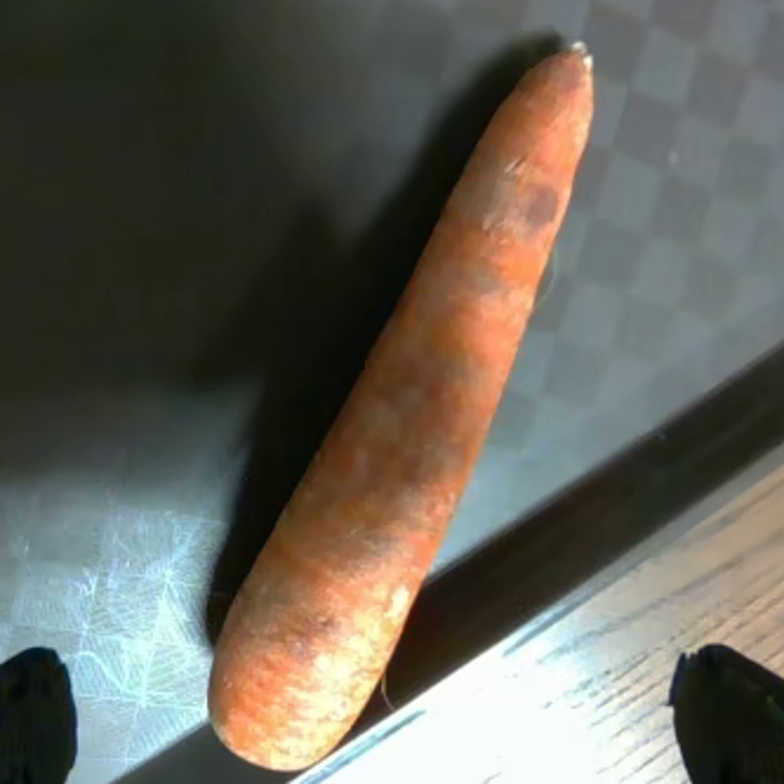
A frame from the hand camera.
What is the forward (approach-axis) distance from the jaw tips to the carrot at (326, 596)? Give it in inches. ~1.0 inches
